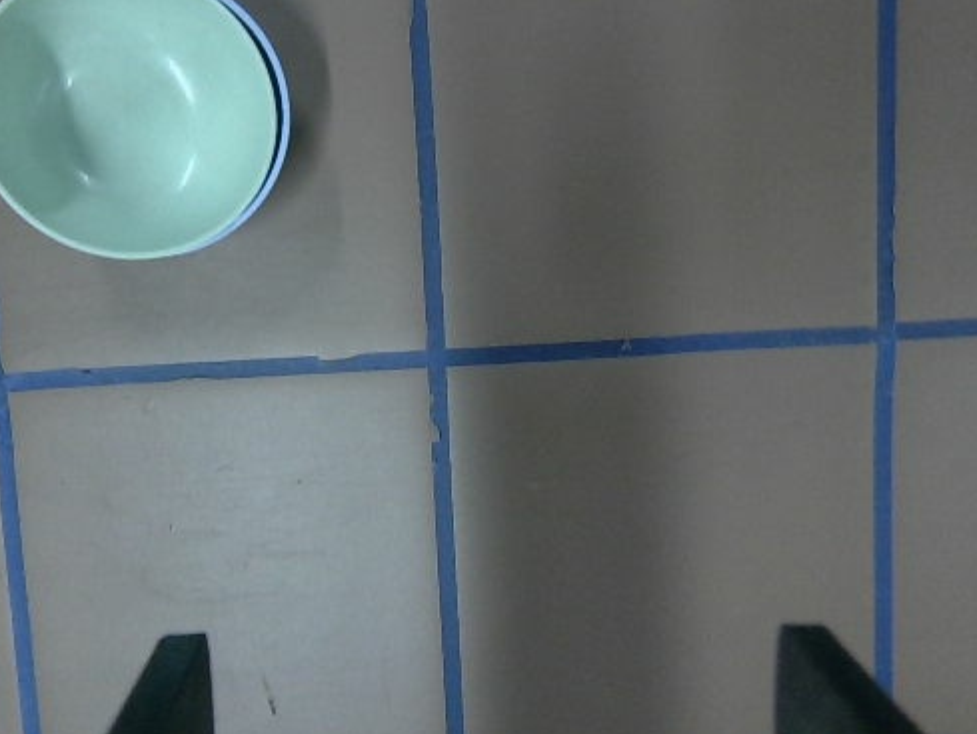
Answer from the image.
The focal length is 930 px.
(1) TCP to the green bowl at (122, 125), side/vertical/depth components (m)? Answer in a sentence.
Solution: The move is 0.167 metres to the left, 0.120 metres up and 0.335 metres forward.
